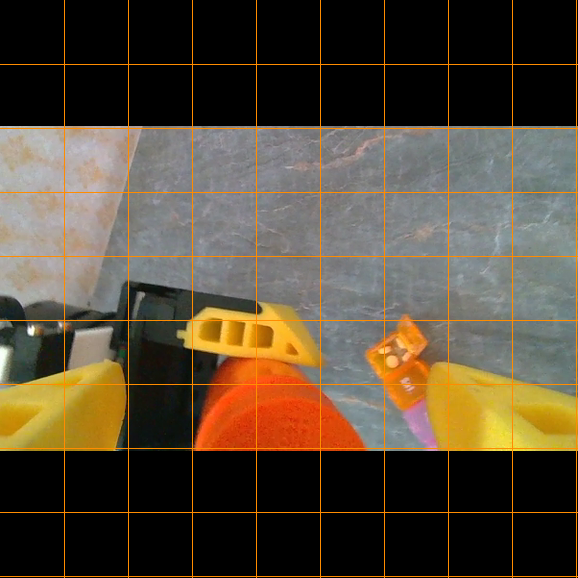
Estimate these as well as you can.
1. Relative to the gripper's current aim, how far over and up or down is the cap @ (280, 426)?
Right by 0.1 cm / down by 1.7 cm.
